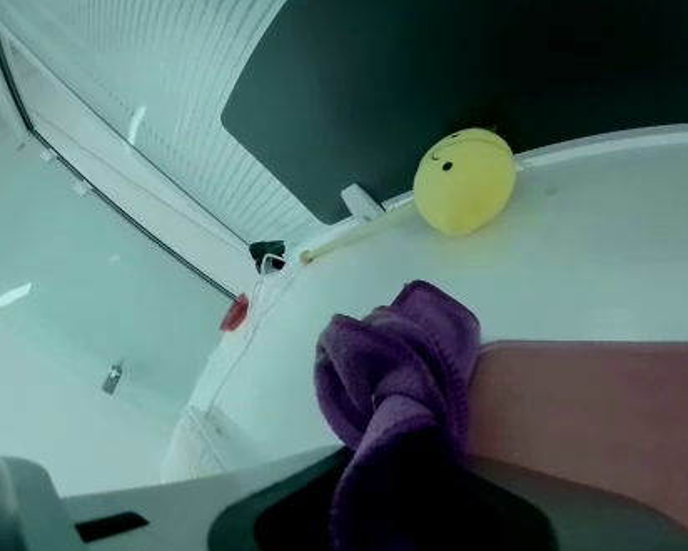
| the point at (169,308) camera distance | 134.5 cm |
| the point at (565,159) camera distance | 16.8 cm |
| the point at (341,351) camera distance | 9.5 cm |
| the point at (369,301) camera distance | 23.2 cm |
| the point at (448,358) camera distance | 8.6 cm |
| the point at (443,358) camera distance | 8.7 cm |
